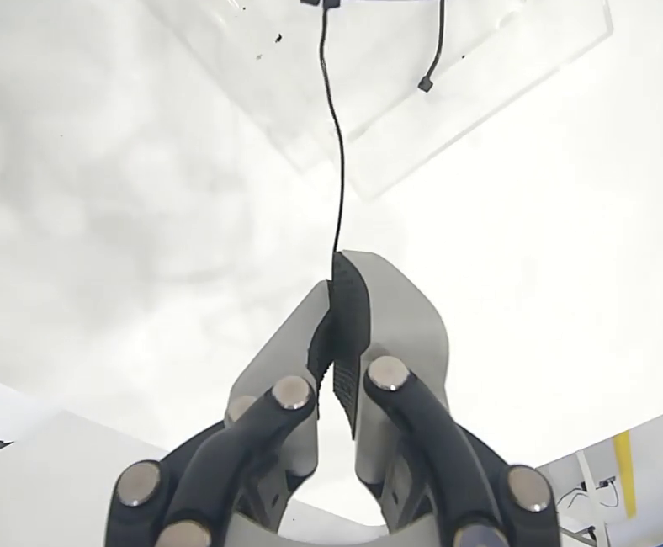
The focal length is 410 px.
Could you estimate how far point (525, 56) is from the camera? 16.0cm
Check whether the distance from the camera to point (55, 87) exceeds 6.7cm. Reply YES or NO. YES
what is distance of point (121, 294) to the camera 21.3cm
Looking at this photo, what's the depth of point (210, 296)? 22.3cm
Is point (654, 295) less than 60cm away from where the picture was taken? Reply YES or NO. YES
